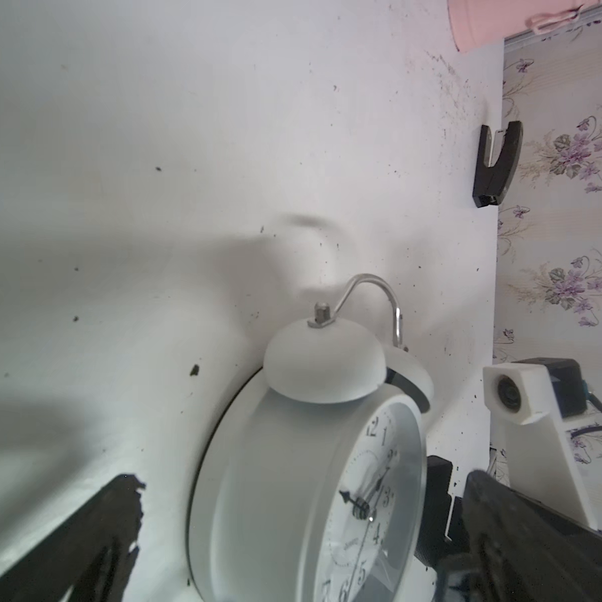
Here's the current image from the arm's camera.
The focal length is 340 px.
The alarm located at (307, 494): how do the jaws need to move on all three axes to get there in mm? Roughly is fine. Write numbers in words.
Right one millimetre, then down fifteen millimetres, then forward nine millimetres.
